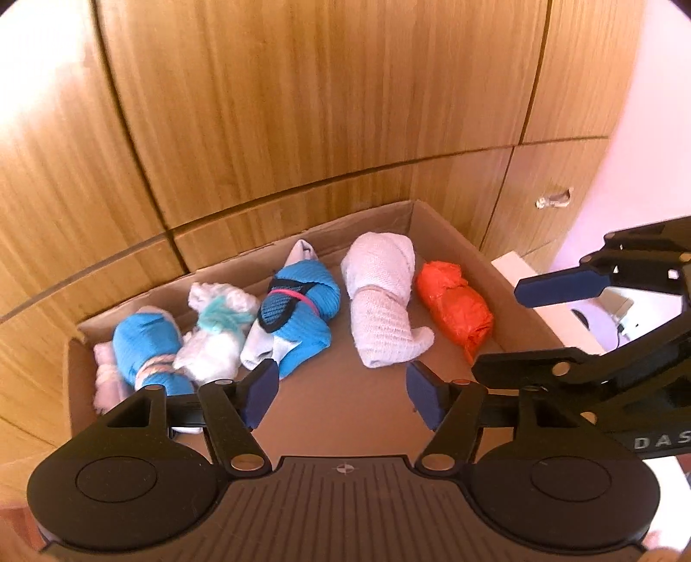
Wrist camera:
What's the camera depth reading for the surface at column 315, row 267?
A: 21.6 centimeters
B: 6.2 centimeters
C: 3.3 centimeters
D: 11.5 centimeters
A

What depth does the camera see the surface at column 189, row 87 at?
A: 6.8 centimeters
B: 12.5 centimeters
B

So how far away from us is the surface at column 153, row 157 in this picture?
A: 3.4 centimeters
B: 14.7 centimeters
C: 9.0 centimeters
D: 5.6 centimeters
B

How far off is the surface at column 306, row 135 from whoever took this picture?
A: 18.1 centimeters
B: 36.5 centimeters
A

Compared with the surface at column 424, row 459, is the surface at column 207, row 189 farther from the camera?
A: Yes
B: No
A

